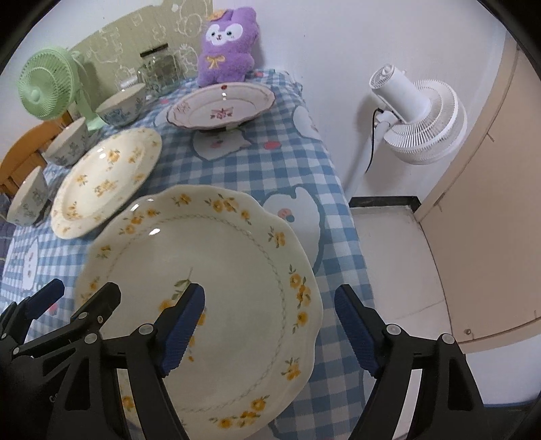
Operator: Which is closer to the camera if you compare the surface at (272, 326) and the surface at (100, 163)?
1: the surface at (272, 326)
2: the surface at (100, 163)
Robot: 1
Operator: Which is closer to the camera if you compare the surface at (208, 381) and the surface at (371, 302)?
1: the surface at (208, 381)
2: the surface at (371, 302)
Robot: 1
Operator: Which is closer to the camera if you compare the surface at (170, 270) and the surface at (182, 391)?
1: the surface at (182, 391)
2: the surface at (170, 270)
Robot: 1
Operator: I'm checking: the surface at (398, 217) further than 0.5 metres from the camera?
1: No
2: Yes
Robot: 2
